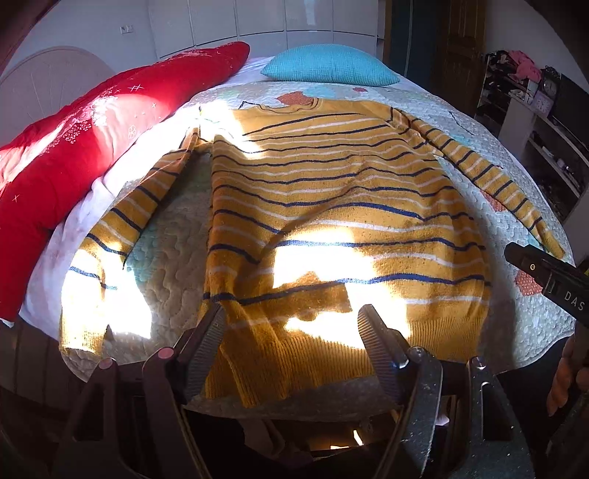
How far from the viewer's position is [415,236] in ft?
0.647

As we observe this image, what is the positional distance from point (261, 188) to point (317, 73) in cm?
56.0

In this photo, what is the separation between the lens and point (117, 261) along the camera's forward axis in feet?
0.626

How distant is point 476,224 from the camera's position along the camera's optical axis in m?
0.223

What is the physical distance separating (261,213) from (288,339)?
12.0 cm

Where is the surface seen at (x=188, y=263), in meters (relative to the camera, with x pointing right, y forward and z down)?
(-0.100, 0.203, 0.016)

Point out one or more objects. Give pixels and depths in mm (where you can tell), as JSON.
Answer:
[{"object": "mustard-yellow sweater", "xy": [331, 206], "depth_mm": 211}, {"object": "long red pillow", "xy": [92, 136]}, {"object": "turquoise pillow", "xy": [328, 66], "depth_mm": 522}]

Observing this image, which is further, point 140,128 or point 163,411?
point 140,128

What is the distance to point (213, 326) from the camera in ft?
0.313

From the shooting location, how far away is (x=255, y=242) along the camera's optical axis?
7.41 inches

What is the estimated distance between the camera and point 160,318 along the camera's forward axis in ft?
0.563

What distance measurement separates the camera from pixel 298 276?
173mm

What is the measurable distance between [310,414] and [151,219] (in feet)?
0.928

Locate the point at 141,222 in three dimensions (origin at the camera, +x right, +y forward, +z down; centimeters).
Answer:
(-17.6, 22.2, -2.9)

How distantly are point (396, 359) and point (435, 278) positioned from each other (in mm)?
140

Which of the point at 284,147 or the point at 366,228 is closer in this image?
the point at 366,228

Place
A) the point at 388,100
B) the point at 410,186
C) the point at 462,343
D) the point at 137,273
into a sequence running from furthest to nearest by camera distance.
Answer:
the point at 388,100 → the point at 410,186 → the point at 137,273 → the point at 462,343

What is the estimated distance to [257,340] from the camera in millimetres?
139
